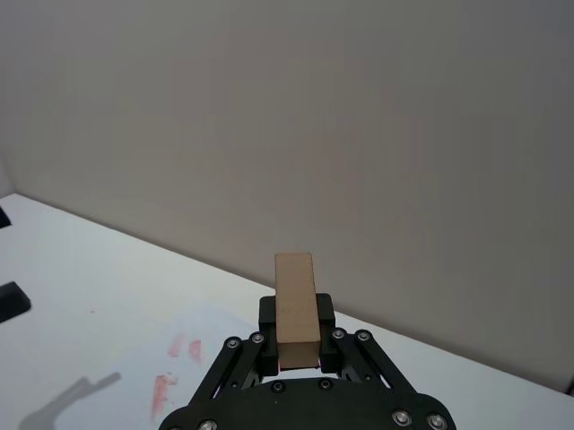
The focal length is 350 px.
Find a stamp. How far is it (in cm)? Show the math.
Position in the image: (295, 305)
Opposite edges: (291, 253), (301, 366)
Span in the image = √((301 - 291)² + (366 - 253)²) = 113 px
Real span ≈ 5.2 cm
Distance = focal length × real span / span in the image = 350 × 5.2 / 113 = 16.1 cm
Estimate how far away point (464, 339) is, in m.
0.352
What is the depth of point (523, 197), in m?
0.264
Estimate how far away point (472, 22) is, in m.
0.231
